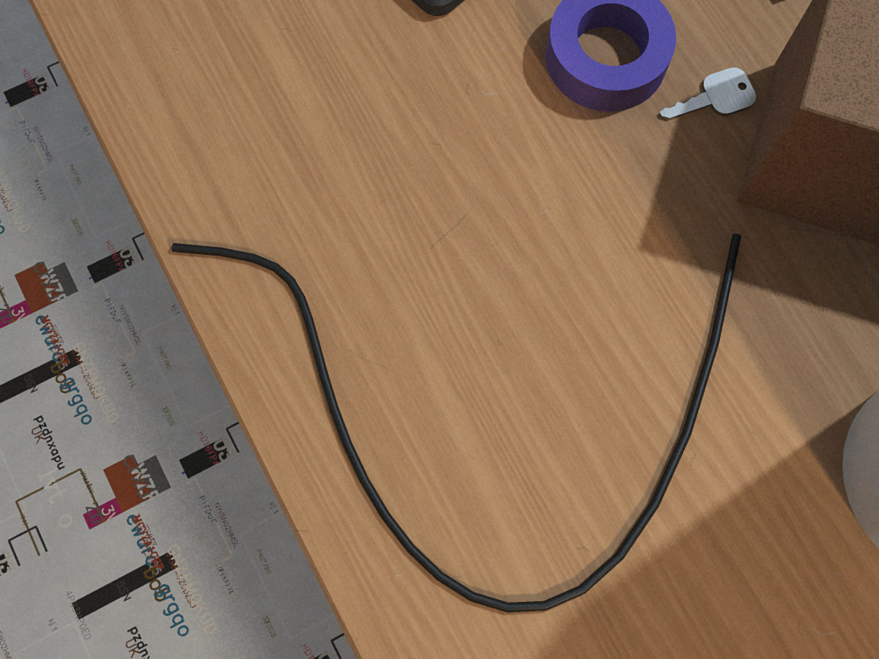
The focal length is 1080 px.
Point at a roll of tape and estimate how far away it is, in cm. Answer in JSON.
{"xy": [602, 78], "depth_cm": 47.5}
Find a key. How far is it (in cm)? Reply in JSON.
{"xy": [718, 95], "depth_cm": 49.2}
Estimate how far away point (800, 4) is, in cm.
51.0
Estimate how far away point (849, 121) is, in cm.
39.7
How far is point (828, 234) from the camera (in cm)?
47.5
